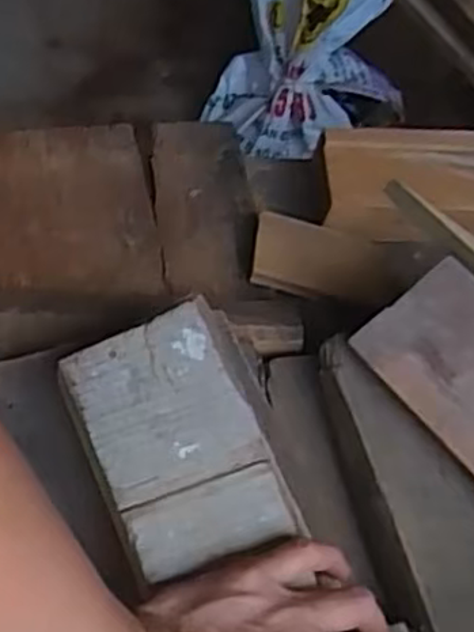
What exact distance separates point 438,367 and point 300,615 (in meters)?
0.181

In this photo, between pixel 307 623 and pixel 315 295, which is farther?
pixel 315 295

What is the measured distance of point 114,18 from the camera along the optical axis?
1.786 metres

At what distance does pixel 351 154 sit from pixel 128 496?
1.174ft

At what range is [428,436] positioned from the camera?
1.684 ft

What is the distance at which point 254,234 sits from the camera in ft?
2.125

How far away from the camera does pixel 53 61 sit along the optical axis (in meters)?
1.831

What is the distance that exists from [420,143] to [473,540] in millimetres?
328

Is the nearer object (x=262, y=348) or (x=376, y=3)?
(x=262, y=348)

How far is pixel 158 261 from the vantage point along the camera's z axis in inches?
24.58

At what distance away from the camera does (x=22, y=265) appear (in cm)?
60.8

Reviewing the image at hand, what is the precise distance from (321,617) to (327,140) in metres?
0.394

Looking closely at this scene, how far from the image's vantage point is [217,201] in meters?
0.670

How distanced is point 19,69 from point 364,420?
1567 mm

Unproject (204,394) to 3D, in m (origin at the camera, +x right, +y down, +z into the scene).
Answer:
(-0.018, 0.042, 0.468)

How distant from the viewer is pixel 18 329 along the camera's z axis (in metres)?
0.554

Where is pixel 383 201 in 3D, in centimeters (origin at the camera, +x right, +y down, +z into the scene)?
(11.2, -8.8, 66.1)

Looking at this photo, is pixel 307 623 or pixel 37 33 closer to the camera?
pixel 307 623

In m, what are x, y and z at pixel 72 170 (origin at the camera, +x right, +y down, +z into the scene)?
(-0.130, -0.115, 0.660)

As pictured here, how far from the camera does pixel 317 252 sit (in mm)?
646

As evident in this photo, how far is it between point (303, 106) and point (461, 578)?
46.49 inches

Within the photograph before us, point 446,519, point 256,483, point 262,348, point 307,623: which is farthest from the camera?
point 262,348

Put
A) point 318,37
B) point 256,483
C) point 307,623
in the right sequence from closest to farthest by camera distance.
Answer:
point 307,623
point 256,483
point 318,37
